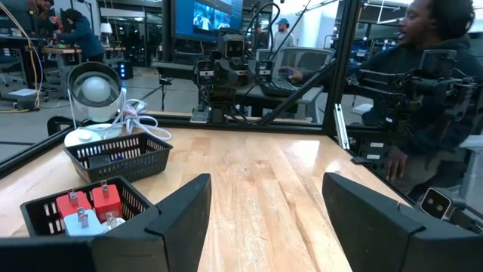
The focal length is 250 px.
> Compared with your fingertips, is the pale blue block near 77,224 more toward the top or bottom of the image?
Bottom.
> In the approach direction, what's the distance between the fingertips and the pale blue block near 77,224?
Around 10.7 centimetres.
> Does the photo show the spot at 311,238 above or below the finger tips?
Below.
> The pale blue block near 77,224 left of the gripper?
Yes.
